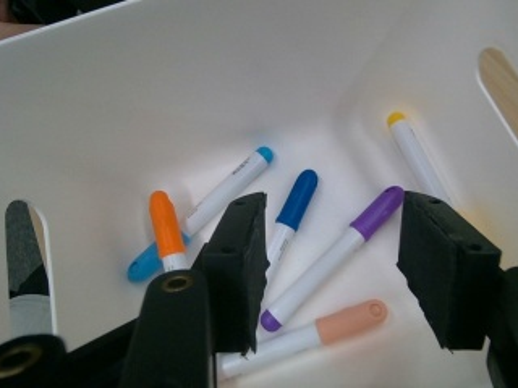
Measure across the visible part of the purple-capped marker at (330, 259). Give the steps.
Physical size: about 13.9 cm
Edge pixels: (263, 327), (401, 189)
Size in the image = sqrt((401 - 263)^2 + (327 - 189)^2) = 195 px
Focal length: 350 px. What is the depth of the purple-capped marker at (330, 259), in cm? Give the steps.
Distance from the camera = focal length * physical size / size in the image = 350 * 13.9 / 195 = 24.9 cm
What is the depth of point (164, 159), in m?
0.253
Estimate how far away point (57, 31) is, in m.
0.153
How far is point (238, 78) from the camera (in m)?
0.216
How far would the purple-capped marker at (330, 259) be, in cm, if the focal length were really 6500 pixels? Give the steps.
Distance from the camera = focal length * physical size / size in the image = 6500 * 13.9 / 195 = 463.3 cm
